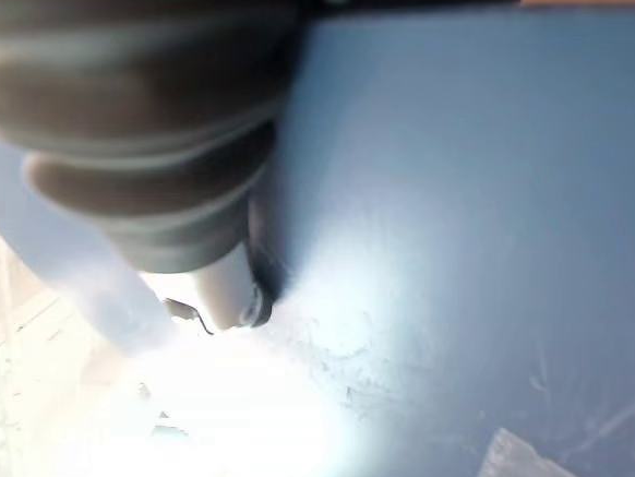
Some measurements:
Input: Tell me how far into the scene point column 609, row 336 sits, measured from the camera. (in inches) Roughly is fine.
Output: Approx. 3 in
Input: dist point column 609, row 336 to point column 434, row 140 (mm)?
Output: Approx. 54 mm
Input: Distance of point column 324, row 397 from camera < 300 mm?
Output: Yes
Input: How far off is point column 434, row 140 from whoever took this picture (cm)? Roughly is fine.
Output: Approx. 7 cm
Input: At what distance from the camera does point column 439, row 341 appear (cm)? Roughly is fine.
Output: Approx. 9 cm
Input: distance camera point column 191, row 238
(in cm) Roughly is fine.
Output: Approx. 7 cm
